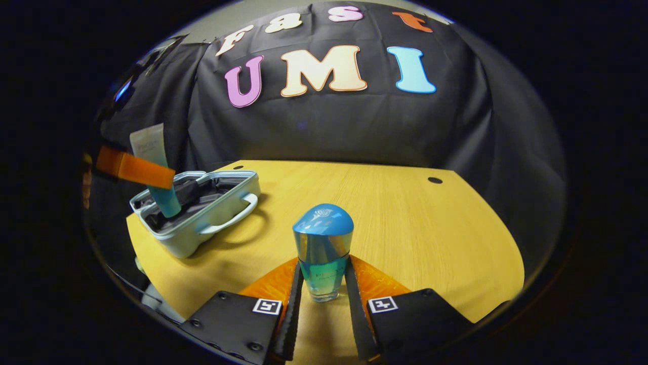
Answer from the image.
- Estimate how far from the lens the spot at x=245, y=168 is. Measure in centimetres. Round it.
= 73
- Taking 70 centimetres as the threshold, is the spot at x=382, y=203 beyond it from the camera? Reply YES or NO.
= NO.
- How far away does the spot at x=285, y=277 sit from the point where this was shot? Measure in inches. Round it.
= 4
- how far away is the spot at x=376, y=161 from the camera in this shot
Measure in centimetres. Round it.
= 68
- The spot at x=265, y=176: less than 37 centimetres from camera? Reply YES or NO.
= NO.
